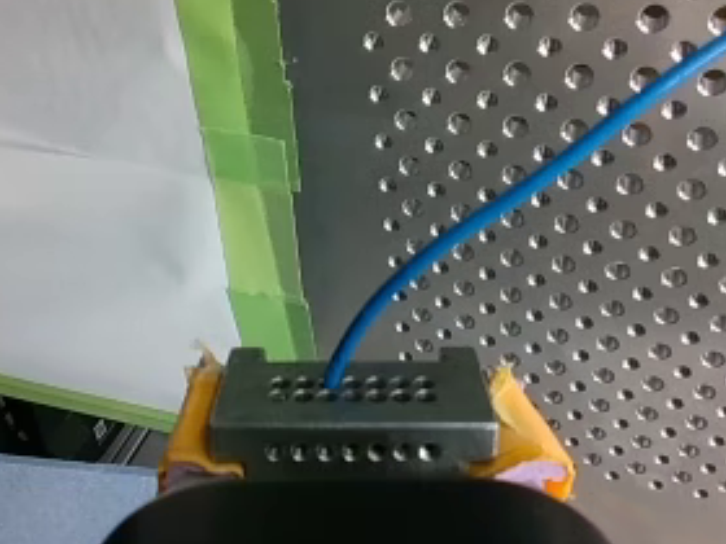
> Depth to the point at (582, 410), please. Answer in cm. Number only.
36.7
> Depth to the point at (711, 457), please. Answer in cm. Number only.
35.9
> Depth to the point at (237, 229), please. Answer in cm. Number only.
36.2
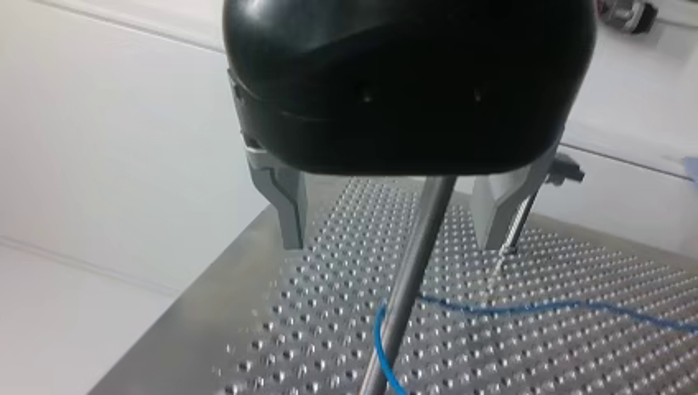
> Depth to the point at (208, 185), please. Answer in cm. Number only.
125.3
> Depth to the thin upright steel post at (410, 288), please. Answer in cm. Number only.
21.5
> Depth to the point at (150, 135), please. Answer in cm. Number only.
123.1
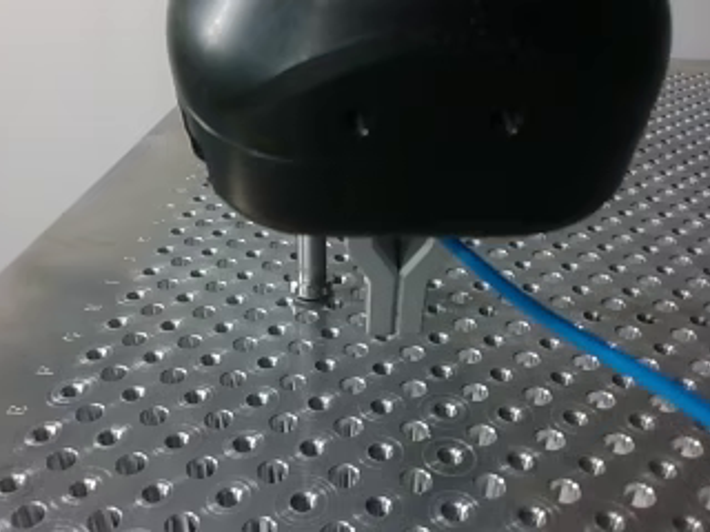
> Depth to the point at (684, 229), please. Answer in cm. Number only.
33.3
> Depth to the point at (498, 484), please. Answer in cm. Number only.
18.6
> Depth to the point at (145, 333), please. Answer in cm. Number only.
24.7
